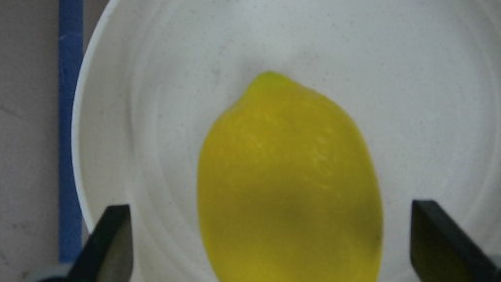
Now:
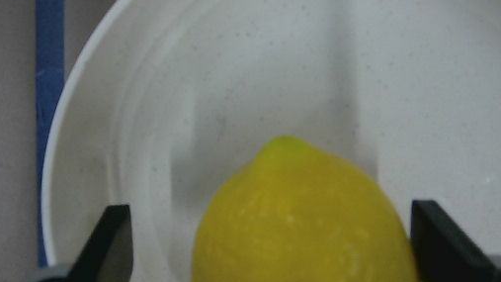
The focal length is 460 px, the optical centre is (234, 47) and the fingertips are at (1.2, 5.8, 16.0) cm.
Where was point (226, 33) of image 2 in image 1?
out of view
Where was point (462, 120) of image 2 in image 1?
[411, 67]
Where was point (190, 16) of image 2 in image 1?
out of view
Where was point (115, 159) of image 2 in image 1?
[128, 106]
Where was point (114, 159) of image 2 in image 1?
[127, 106]
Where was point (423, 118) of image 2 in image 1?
[379, 65]
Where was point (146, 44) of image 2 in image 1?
[154, 7]
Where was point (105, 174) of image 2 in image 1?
[120, 119]
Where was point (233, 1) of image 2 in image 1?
out of view
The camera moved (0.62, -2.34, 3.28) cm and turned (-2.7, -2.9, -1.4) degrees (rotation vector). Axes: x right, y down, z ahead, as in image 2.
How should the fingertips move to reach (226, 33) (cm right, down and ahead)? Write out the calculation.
Match in image 1: out of view, so can't triangulate
Depth by eye: about 15.1 cm
Right of the camera = (x - centre x) * depth / focal length = (226 - 234) * 15.1 / 460 = -0.3 cm
Down from the camera = (y - centre y) * depth / focal length = (33 - 47) * 15.1 / 460 = -0.5 cm
From the fingertips = (right, down, depth) - fingertips = (-0.3, -0.5, 15.1) - (1.2, 5.8, 16.0) = (-1.5, -6.3, -0.9) cm
Would closing now pinch that exact spot? no
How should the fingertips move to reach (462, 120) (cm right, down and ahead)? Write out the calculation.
Match in image 1: (411, 67)
Lens distortion: small
Corrected for the turn = (411, 67) rotated by (2.7, 2.9, 1.4) degrees = (438, 50)
Parallax in y = 50 - 120 = -70 px
Pixels from centre = 50 - 47 = 3 px
Depth = (focal length * move down - pixels from centre * move ahead) / parallax = (460 * (-2.34) - 3 * 3.28) / (-70) = (-1076.4 - 9.84) / (-70) = -1086.24 / (-70) = 15.5 cm
Right of the camera = (x - centre x) * depth / focal length = (462 - 234) * 15.5 / 460 = 7.7 cm
Down from the camera = (y - centre y) * depth / focal length = (120 - 47) * 15.5 / 460 = 2.5 cm
From the fingertips = (right, down, depth) - fingertips = (7.7, 2.5, 15.5) - (1.2, 5.8, 16.0) = (6.5, -3.3, -0.5) cm
Would closing now pinch that exact spot? no
